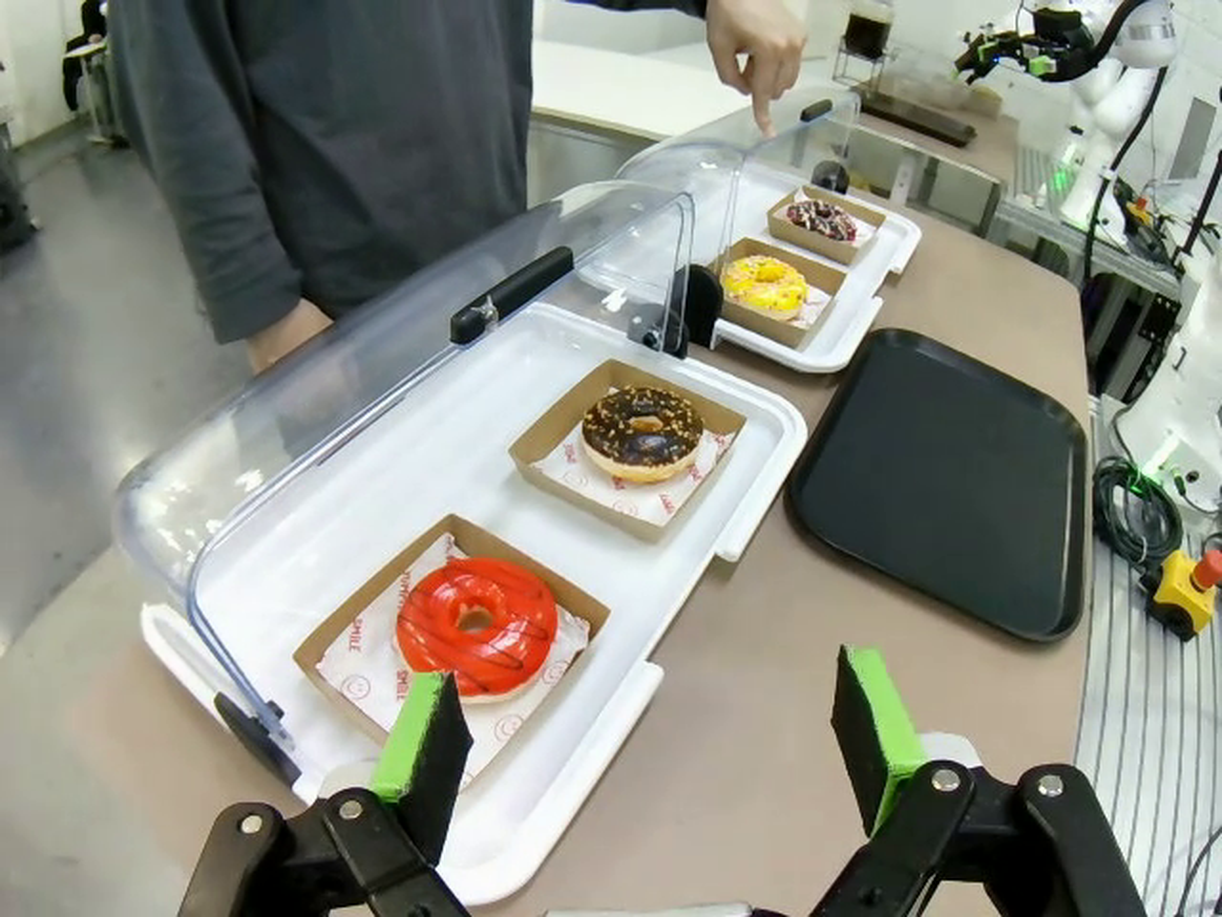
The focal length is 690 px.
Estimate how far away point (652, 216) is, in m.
0.45
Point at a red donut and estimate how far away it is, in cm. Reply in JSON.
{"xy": [499, 658], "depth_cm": 37.5}
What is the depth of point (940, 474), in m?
0.56
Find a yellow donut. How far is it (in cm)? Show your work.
Location: (757, 281)
Opposite edges: (726, 271), (806, 297)
Apparent size = sqrt((806 - 726)^2 + (297 - 271)^2) = 84 px
True size: about 8.9 cm
Distance = focal length * true size / apparent size = 690 * 8.9 / 84 = 73.1 cm
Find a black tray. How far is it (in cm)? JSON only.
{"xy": [940, 472], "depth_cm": 56.8}
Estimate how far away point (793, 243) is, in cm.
83.6
